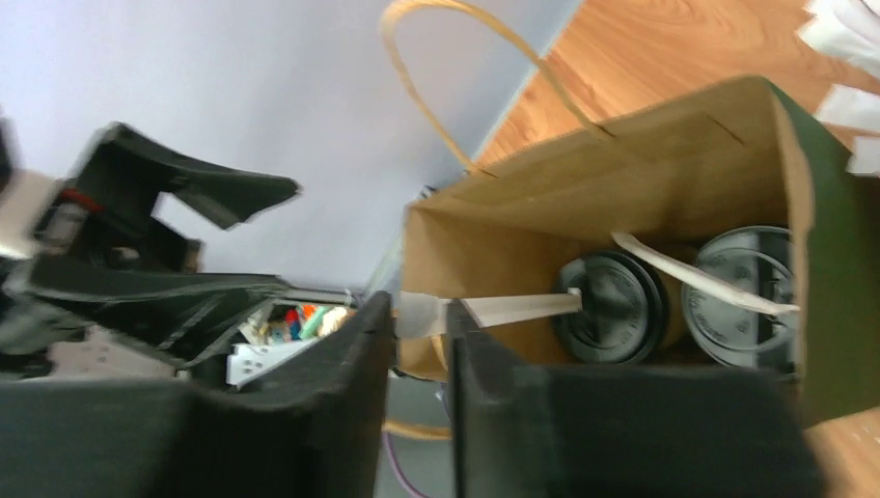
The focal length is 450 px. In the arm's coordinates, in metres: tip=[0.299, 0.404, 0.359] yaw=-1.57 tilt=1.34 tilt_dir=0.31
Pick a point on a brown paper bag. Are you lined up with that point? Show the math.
Brown paper bag: at (710, 165)
Going straight down, the gripper lands at: (704, 337)
Gap right in the image ≈ 0.047 m
Gap up in the image ≈ 0.074 m
Image right, in the arm's axes = (cos(yaw), sin(yaw)) = (cos(-1.57), sin(-1.57)) = (0.001, -1.000)
Image up, in the arm's axes = (-sin(yaw), cos(yaw)) = (1.000, 0.001)
Move = gap right · image right + gap up · image up = 0.047 · (0.001, -1.000) + 0.074 · (1.000, 0.001) = (0.074, -0.047) m
New position = tip + move = (0.299, 0.404) + (0.074, -0.047) = (0.373, 0.357) m
Length of the move = √(0.074² + (-0.047)²) = 0.088 m
Lined up (within 0.02 m)? 0.088 ≥ 0.02, so no
